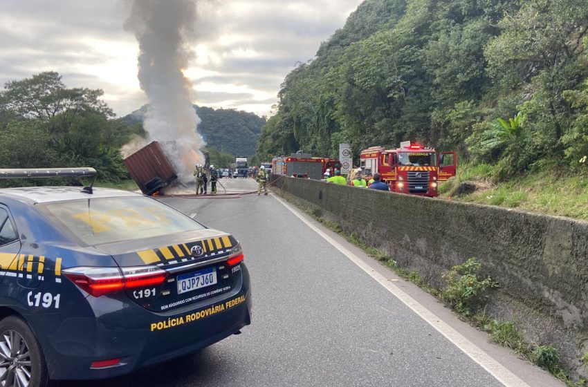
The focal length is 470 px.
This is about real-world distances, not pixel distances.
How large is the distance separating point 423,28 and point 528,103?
19525 mm

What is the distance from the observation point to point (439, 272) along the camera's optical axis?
6516 mm

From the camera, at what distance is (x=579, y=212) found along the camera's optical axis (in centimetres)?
1115

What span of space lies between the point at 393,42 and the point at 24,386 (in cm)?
3494

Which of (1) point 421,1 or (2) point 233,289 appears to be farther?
(1) point 421,1

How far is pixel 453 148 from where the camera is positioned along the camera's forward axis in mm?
27406

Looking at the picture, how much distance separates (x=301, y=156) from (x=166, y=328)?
37.1 m

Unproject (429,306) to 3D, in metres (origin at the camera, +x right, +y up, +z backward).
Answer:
(1.69, -1.40, -5.83)

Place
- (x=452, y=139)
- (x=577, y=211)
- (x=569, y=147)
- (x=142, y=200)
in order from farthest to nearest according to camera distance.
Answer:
(x=452, y=139) → (x=569, y=147) → (x=577, y=211) → (x=142, y=200)

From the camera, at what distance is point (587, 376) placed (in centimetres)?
360

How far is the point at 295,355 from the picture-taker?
4297mm

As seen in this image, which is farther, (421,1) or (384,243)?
(421,1)

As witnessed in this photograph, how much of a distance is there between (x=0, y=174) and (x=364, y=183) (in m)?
12.2

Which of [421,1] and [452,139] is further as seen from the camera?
[421,1]

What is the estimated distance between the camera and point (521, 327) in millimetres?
4539

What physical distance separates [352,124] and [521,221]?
3799 cm

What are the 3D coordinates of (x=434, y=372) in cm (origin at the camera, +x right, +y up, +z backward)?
(117, -149, -392)

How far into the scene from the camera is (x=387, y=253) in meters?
8.80

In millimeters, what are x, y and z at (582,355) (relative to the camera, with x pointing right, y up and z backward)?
(2261, -1273, -3684)

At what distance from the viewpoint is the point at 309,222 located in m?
14.8

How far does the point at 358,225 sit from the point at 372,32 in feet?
174

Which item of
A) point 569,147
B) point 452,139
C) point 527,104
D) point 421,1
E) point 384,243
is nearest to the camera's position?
point 384,243

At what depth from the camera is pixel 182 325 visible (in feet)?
11.3
